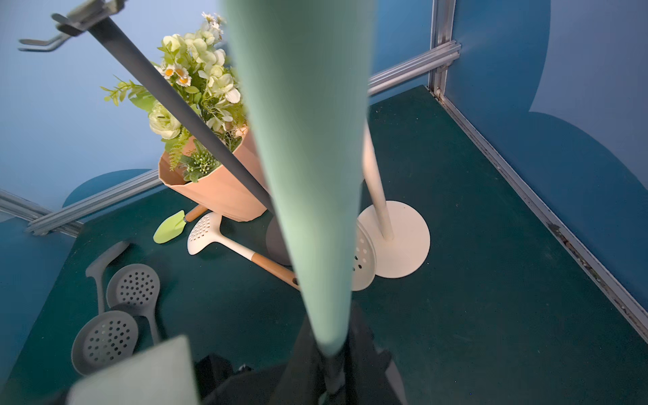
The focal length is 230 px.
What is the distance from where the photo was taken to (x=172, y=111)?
233mm

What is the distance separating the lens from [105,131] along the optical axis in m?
0.554

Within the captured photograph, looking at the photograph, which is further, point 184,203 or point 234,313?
point 184,203

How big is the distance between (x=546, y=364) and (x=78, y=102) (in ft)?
3.048

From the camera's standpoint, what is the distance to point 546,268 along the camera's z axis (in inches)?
13.13

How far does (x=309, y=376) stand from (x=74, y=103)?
733 millimetres

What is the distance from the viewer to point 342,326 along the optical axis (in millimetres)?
70

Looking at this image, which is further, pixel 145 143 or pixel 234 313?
pixel 145 143

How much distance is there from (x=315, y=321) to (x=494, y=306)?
1.247 ft

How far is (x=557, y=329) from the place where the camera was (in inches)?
11.70

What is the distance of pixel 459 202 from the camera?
1.380 ft

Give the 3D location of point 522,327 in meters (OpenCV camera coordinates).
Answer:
(0.269, 0.175, 0.308)

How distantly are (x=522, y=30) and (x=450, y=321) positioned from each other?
1.383 feet

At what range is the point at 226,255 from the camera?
1.674 ft

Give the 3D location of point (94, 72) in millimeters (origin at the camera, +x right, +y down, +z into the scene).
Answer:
(-470, -222, 462)

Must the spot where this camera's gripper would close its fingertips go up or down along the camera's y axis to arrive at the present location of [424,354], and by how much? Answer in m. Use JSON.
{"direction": "down", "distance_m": 0.168}

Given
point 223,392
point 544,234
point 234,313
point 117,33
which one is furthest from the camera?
point 234,313

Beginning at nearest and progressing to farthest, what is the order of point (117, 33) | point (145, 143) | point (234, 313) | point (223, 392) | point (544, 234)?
1. point (223, 392)
2. point (117, 33)
3. point (544, 234)
4. point (234, 313)
5. point (145, 143)

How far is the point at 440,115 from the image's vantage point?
0.538 meters

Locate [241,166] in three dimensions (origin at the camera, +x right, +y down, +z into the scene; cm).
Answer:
(-11.7, -3.0, 31.9)

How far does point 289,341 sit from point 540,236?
0.433 meters

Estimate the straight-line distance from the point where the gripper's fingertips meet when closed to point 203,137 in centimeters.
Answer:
24.7

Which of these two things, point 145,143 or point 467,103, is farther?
point 145,143

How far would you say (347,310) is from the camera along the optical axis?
69 mm

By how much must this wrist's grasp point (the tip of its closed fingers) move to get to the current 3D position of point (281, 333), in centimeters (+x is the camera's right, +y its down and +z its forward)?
(-7.4, 18.2, 29.7)

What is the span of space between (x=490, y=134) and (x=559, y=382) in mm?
395

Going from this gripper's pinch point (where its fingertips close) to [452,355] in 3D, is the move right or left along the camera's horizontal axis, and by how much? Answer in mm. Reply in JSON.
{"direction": "right", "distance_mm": 177}
